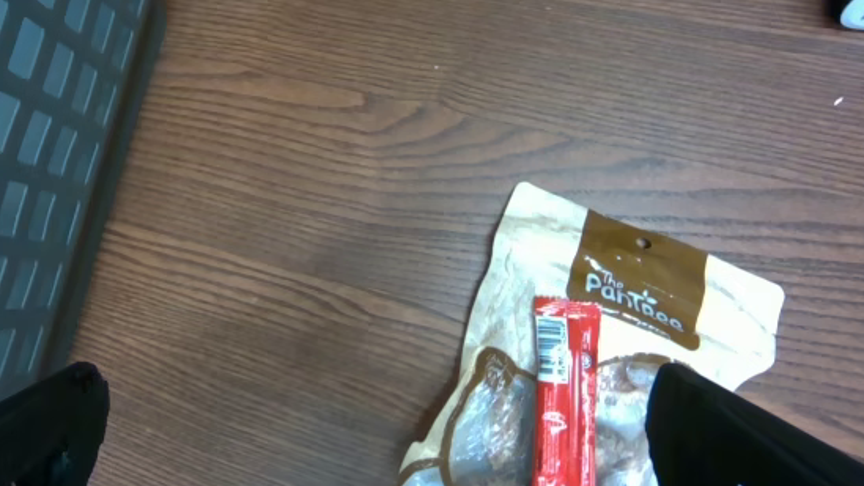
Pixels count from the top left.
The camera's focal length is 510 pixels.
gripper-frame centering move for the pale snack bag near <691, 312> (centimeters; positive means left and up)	-17.1, -9.5
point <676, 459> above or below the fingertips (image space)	below
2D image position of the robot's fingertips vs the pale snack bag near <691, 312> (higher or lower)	lower
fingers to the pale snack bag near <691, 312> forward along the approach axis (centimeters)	14.9
